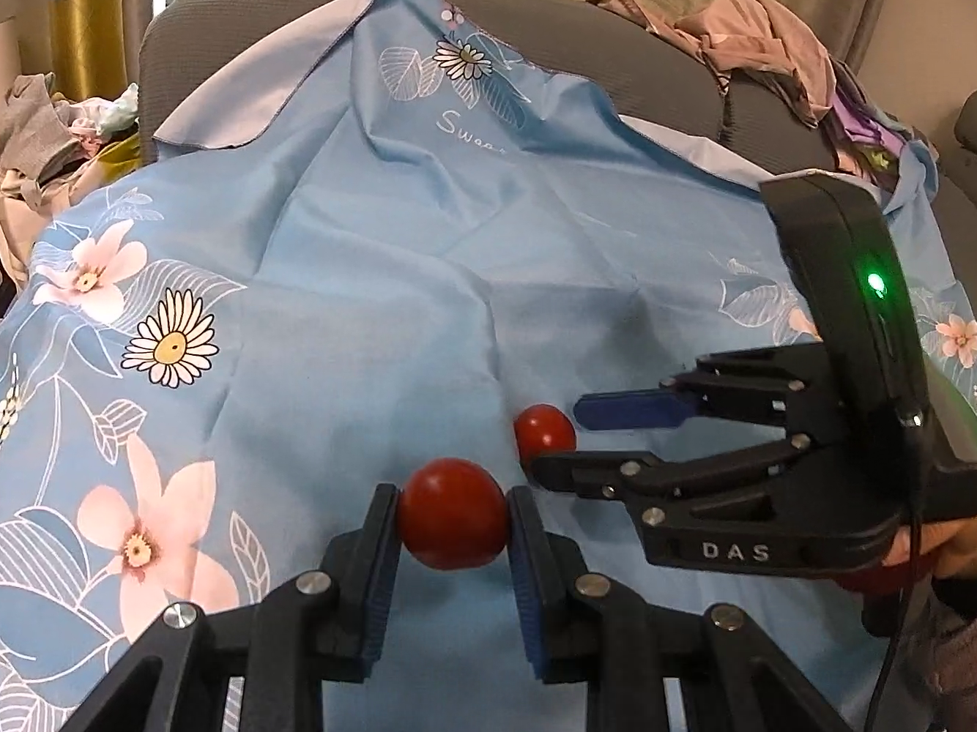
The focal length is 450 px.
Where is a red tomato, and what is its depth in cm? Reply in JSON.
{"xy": [451, 510], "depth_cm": 10.4}
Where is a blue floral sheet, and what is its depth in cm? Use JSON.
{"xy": [382, 315], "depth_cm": 22.8}
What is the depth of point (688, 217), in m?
0.419
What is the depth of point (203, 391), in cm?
19.2
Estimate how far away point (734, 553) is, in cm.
10.0
